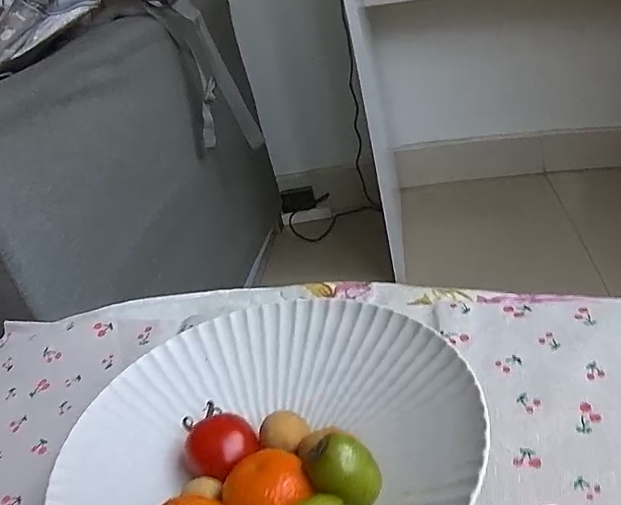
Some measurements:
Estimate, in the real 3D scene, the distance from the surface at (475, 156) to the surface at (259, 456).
about 115.5 centimeters
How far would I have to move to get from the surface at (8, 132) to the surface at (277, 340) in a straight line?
about 32.1 centimeters
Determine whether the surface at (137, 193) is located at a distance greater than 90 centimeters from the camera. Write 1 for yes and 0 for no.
0
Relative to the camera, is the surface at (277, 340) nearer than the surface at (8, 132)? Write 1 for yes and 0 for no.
1
